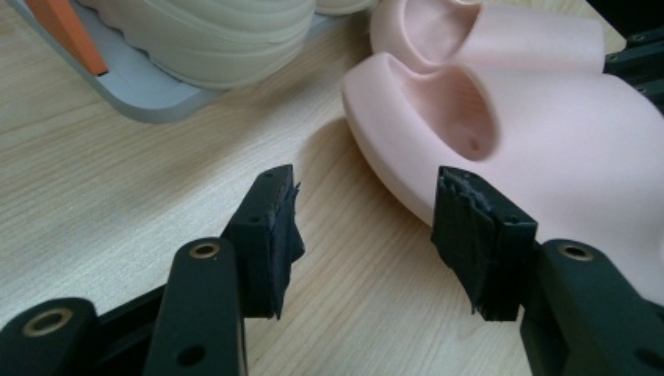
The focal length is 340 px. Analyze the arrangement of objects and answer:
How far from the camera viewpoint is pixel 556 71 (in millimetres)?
198

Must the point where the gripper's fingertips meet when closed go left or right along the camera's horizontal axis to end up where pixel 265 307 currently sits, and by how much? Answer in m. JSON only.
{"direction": "left", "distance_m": 0.025}

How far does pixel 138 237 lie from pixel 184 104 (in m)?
0.068

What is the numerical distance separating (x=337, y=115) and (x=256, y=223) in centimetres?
14.9

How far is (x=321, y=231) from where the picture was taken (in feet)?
0.582

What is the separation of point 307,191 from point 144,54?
108 mm

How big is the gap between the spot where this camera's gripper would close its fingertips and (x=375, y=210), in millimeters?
84

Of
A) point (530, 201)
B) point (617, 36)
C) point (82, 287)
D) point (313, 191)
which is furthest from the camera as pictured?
point (617, 36)

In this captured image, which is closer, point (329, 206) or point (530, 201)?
point (530, 201)

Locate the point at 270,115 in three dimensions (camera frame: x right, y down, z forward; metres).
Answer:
(-0.035, -0.042, 0.194)

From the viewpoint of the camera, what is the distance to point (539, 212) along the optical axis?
0.501 ft

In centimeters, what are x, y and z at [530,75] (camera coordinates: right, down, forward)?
(10.3, -5.8, 17.6)

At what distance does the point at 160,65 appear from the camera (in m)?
0.165

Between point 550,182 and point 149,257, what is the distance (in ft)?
0.595

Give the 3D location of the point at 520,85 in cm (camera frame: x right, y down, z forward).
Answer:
(9.4, -5.1, 16.9)

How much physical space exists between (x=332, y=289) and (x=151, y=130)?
0.388 ft

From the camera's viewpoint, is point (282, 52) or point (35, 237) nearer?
point (35, 237)

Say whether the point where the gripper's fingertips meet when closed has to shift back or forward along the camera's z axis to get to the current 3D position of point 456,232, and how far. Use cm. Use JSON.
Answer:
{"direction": "back", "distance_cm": 2.1}

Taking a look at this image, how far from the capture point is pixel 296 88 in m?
0.209

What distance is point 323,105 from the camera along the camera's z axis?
0.211m

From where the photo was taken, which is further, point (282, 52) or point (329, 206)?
point (329, 206)

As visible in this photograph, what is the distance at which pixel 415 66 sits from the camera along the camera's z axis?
0.205 metres

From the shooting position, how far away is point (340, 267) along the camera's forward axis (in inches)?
6.81

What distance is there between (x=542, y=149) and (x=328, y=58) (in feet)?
0.464

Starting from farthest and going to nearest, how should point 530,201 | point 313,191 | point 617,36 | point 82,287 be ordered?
point 617,36 → point 313,191 → point 530,201 → point 82,287

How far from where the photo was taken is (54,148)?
148mm

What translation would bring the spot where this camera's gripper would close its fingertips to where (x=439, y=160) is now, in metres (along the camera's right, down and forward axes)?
(0.037, -0.014, 0.036)
